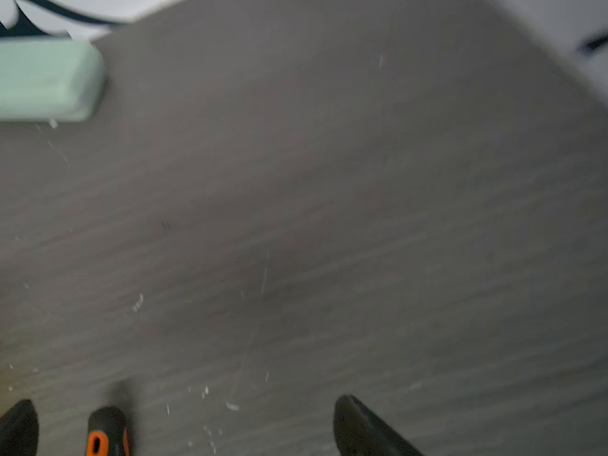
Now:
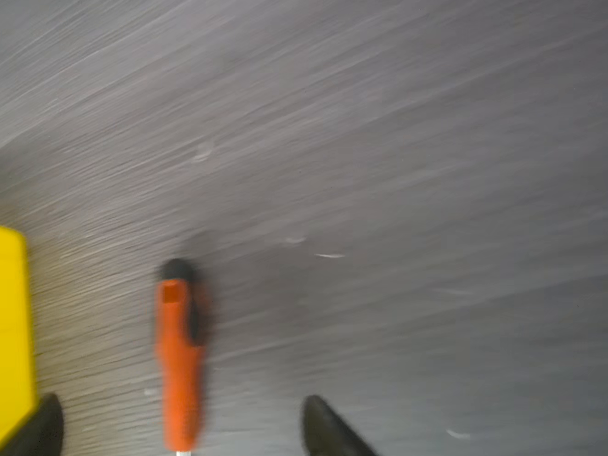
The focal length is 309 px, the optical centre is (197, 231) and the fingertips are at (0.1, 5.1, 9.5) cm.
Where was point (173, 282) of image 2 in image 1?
[100, 434]
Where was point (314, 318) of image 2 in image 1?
out of view
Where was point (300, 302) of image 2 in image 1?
[208, 450]
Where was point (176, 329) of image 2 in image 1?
out of view
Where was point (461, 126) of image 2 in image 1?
[328, 303]
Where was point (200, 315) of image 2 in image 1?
out of view
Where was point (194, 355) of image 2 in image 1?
out of view
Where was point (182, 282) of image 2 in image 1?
[107, 436]
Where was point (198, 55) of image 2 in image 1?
[141, 217]
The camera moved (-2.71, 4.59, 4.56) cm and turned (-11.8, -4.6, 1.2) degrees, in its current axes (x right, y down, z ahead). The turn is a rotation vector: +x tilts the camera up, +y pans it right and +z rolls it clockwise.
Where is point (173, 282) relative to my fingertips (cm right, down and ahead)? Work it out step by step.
In image 1: (100, 434)
Lens distortion: small, but non-square pixels can throw off triangulation
Depth by eye ≈ 15.5 cm
Right of the camera ≈ -1.2 cm
Down from the camera ≈ 2.4 cm
From the fingertips = (right, down, depth) − fingertips = (-1.2, 2.4, 15.5) − (0.1, 5.1, 9.5) = (-1.3, -2.7, 6.0) cm
Would closing now pinch that exact spot? no
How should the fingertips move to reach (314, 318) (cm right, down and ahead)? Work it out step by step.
In image 1: out of view, so can't triangulate
Depth by eye ≈ 14.9 cm
Right of the camera ≈ 5.7 cm
Down from the camera ≈ 3.9 cm
From the fingertips = (right, down, depth) − fingertips = (5.7, 3.9, 14.9) − (0.1, 5.1, 9.5) = (5.6, -1.2, 5.4) cm
Would closing now pinch that exact spot? no
